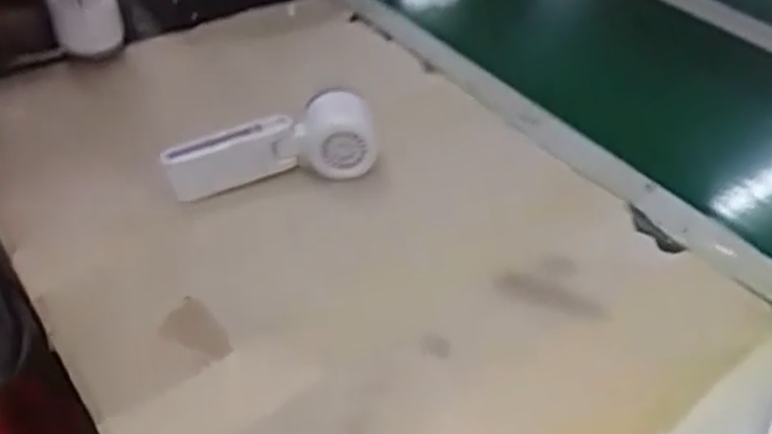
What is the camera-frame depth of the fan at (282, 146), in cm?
58.5
